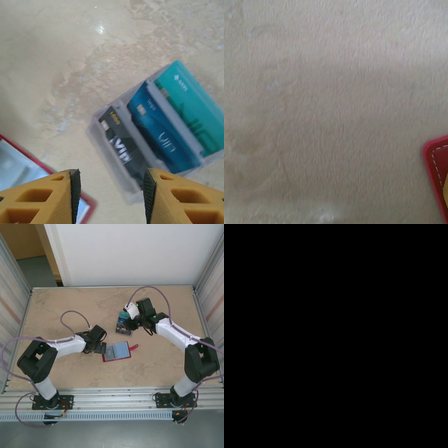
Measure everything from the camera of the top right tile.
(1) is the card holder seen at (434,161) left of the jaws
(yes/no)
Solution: no
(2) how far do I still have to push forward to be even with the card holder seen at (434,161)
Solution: 6mm
